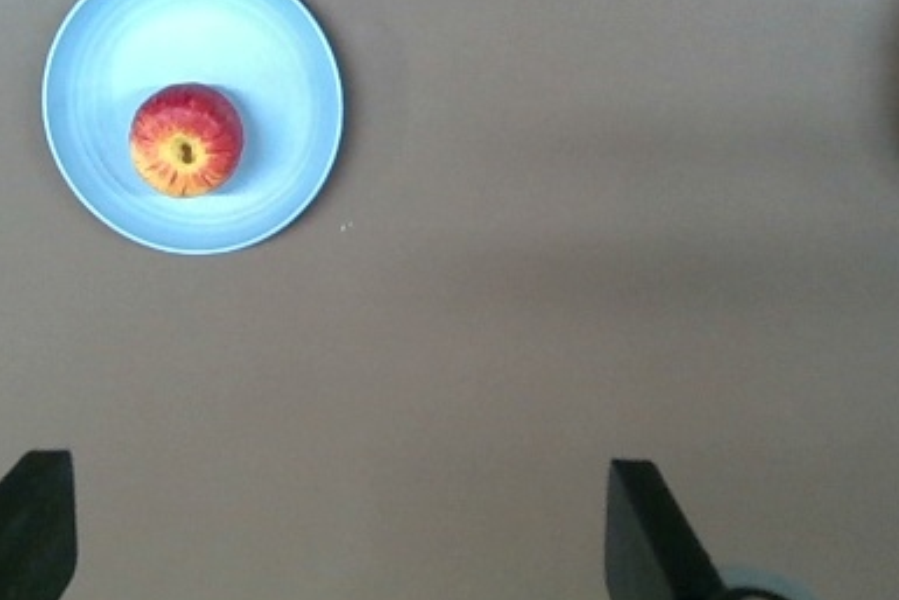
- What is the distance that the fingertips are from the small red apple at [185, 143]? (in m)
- 0.421 metres
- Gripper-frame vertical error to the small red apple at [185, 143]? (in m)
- 0.043 metres up
